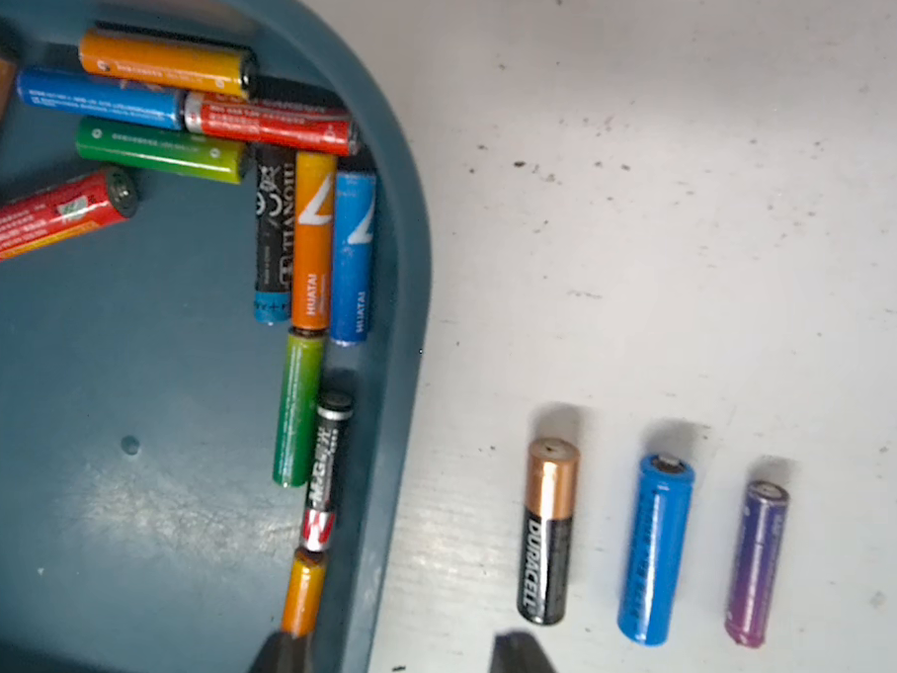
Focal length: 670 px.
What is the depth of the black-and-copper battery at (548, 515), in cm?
17.7
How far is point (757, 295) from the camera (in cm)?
17.0
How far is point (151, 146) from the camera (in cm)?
16.9
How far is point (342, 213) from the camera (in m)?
0.166
